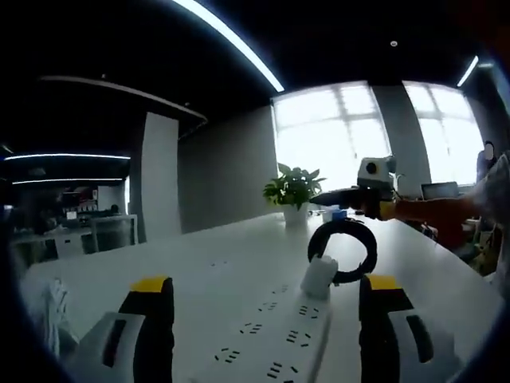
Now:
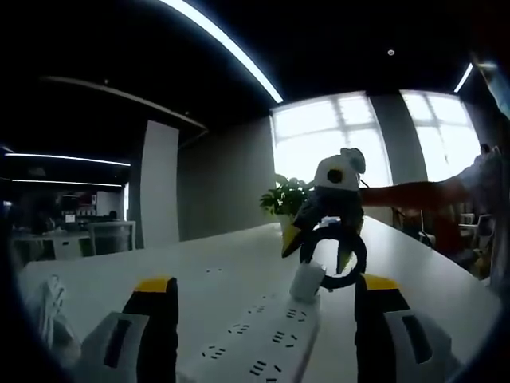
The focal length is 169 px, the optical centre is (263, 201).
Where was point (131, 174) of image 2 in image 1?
[131, 167]
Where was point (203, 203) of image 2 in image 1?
[205, 193]
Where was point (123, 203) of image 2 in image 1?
[124, 196]
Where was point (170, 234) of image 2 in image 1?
[173, 227]
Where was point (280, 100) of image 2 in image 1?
[281, 89]
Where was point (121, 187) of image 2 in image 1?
[122, 180]
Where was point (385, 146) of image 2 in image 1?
[387, 136]
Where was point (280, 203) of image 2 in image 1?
[283, 192]
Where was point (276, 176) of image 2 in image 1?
[279, 166]
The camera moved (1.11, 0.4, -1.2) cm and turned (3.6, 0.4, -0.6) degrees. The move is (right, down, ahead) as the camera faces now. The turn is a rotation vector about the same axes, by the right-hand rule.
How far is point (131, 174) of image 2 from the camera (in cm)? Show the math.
In image 1: (131, 167)
Lens distortion: too large to triangulate
Estimated depth ≈ 213.0 cm
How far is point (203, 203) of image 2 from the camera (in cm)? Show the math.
In image 1: (205, 193)
Lens distortion: small
Corrected for the turn = (205, 193) rotated by (-3.6, -0.4, 0.6) degrees = (204, 203)
Shift in x = 204 - 203 = 1 px, too small to triangulate
Estimated depth ≈ 291.9 cm
